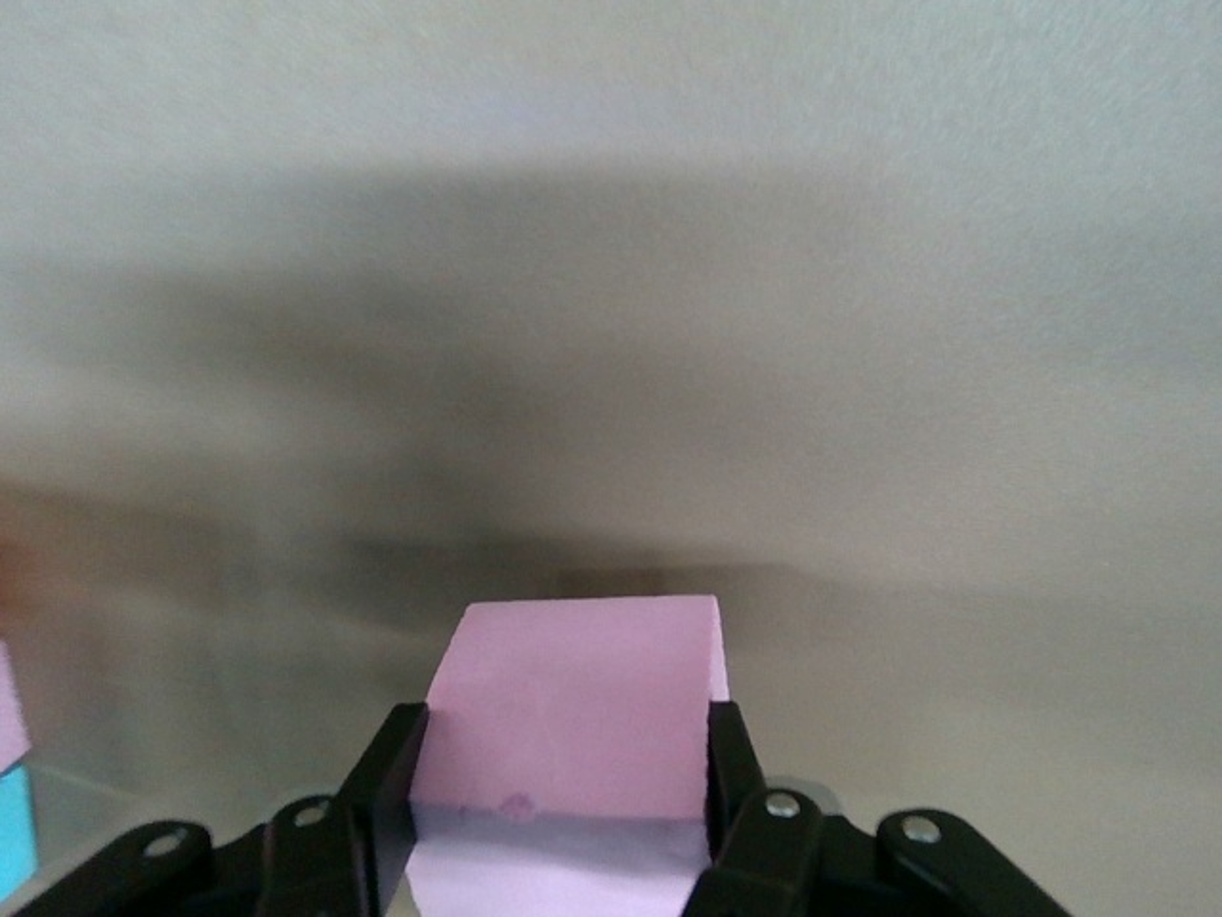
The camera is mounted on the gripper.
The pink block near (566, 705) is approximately 5.6 cm in width.
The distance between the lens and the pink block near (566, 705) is 14.5 cm.
